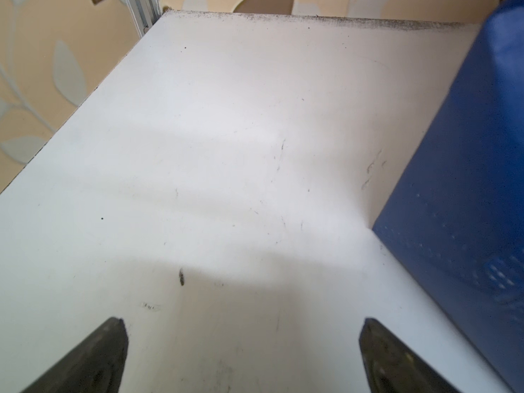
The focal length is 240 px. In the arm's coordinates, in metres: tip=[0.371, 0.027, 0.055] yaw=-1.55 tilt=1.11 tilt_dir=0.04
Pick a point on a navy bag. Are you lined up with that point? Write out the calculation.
Navy bag: at (481, 220)
Spot straight below the gripper: (245, 345)
Gap right in the picture ≈ 0.087 m
Gap up in the picture ≈ 0.027 m
Picture right, in the arm's axes = (cos(yaw), sin(yaw)) = (cos(-1.55), sin(-1.55)) = (0.021, -1.000)
Picture up, in the arm's axes = (-sin(yaw), cos(yaw)) = (1.000, 0.021)
Move = gap right × picture right + gap up × picture up = 0.087 × (0.021, -1.000) + 0.027 × (1.000, 0.021) = (0.029, -0.086) m
Target = tip + move = (0.371, 0.027) + (0.029, -0.086) = (0.400, -0.059) m
Length of the move = √(0.029² + (-0.086)²) = 0.091 m
Lined up (within 0.02 m)? 0.091 ≥ 0.02, so no
